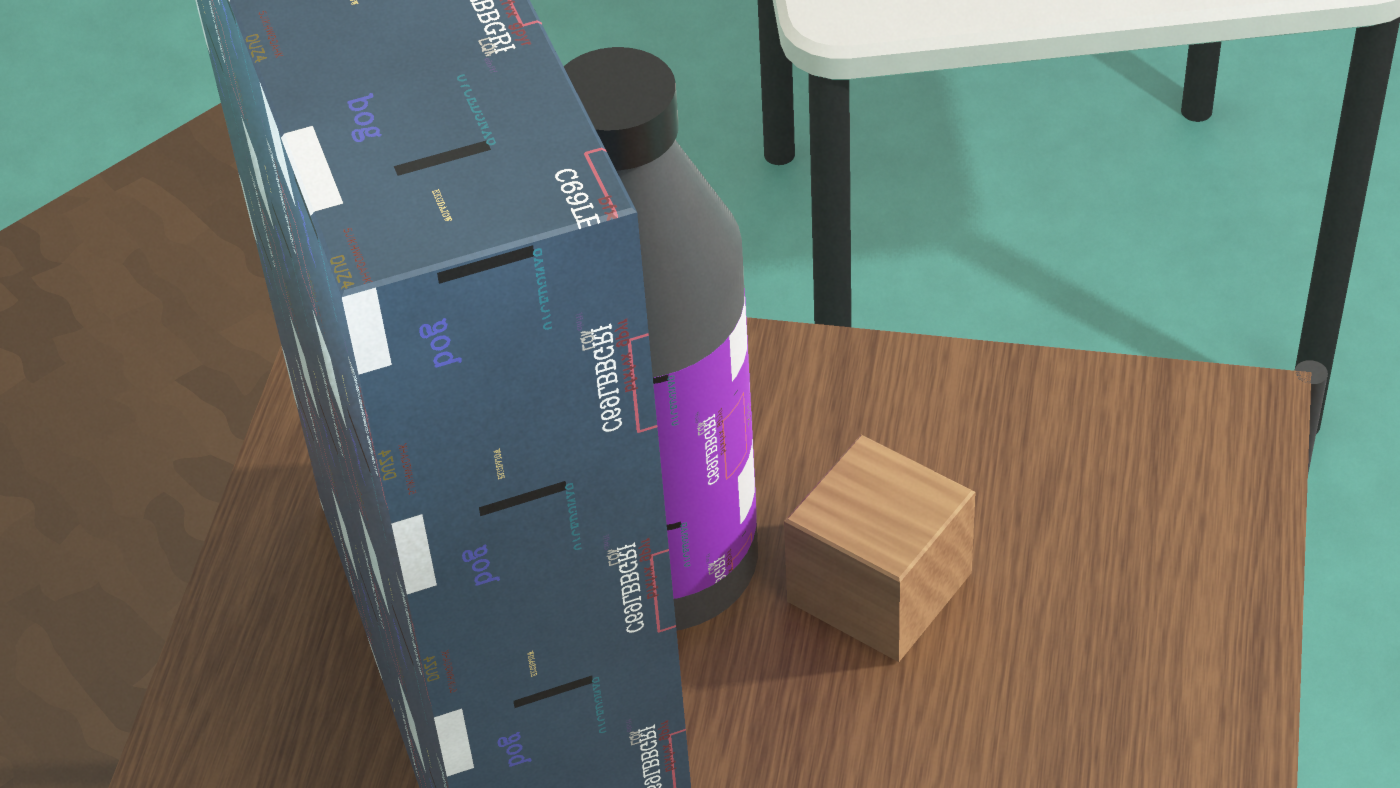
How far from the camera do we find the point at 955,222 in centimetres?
226.5

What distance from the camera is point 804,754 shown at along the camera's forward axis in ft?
2.317

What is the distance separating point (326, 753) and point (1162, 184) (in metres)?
1.674

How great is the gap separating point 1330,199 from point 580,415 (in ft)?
4.858

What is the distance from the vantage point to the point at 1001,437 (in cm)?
77.8

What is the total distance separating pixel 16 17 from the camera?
2.517 metres

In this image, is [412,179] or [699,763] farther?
[699,763]

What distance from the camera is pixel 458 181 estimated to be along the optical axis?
0.476m

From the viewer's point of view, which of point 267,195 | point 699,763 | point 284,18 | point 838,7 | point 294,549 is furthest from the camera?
point 838,7

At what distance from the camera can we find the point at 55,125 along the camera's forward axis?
240.8 centimetres

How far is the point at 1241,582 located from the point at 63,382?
649 mm

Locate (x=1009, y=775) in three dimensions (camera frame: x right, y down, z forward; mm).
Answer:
(83, 103, 699)

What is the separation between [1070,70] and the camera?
2390mm

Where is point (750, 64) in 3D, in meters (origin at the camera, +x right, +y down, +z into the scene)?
(0.047, -0.307, 2.417)

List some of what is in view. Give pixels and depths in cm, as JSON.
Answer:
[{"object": "cube", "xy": [879, 547], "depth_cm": 70.4}]

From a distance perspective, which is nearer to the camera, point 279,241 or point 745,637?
point 279,241

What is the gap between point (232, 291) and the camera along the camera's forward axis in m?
1.237

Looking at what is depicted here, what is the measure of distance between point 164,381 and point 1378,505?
114.4 centimetres
